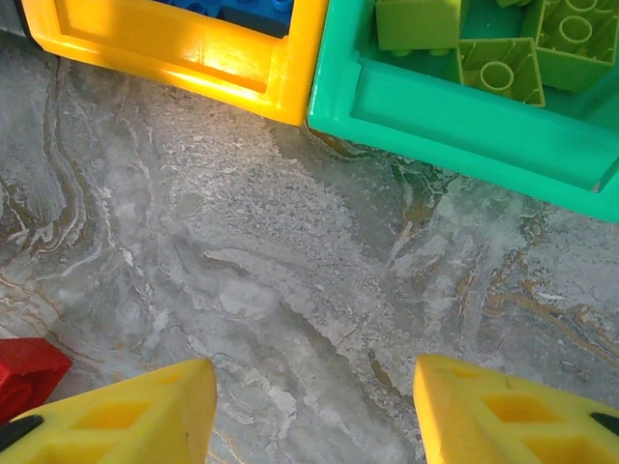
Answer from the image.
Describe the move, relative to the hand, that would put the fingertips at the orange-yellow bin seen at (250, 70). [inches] left: 0.9, up: 2.6 and forward: 3.3
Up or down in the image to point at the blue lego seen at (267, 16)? up
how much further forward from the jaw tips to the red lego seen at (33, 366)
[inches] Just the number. 1.3
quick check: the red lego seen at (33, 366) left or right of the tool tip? left
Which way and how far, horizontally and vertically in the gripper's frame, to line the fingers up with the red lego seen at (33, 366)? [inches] left: 4.0 and down: 1.2
